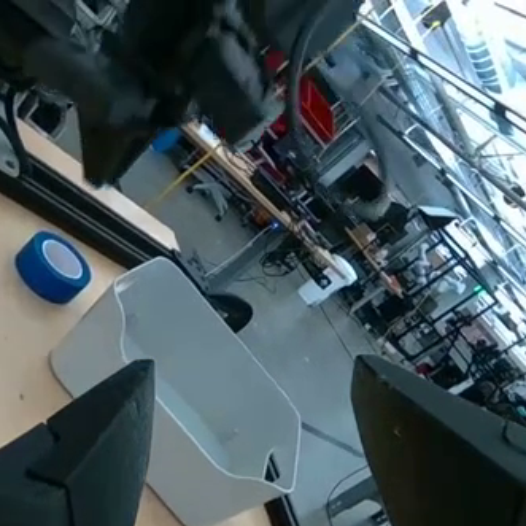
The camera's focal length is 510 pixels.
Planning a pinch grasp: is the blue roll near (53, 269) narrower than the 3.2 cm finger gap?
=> no
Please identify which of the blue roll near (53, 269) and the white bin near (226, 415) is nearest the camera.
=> the blue roll
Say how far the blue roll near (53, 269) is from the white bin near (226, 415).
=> around 21.0 cm
